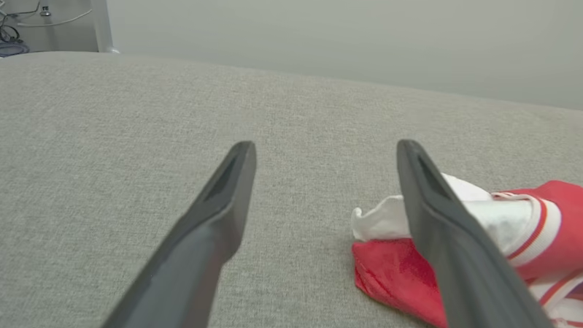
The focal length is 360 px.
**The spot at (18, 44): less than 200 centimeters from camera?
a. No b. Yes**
b

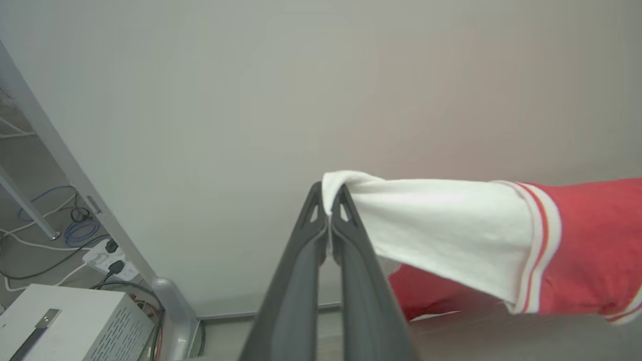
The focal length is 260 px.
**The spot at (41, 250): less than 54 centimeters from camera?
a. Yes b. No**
b

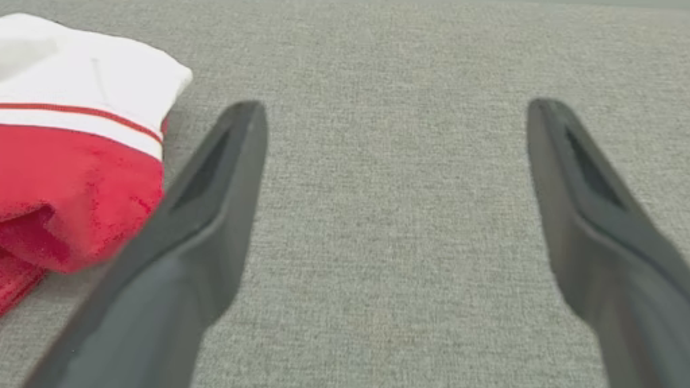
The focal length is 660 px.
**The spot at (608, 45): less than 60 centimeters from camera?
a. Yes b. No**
a

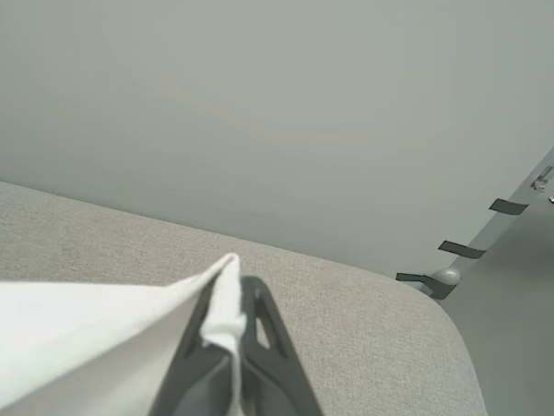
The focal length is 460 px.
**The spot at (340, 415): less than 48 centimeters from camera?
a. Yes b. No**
a

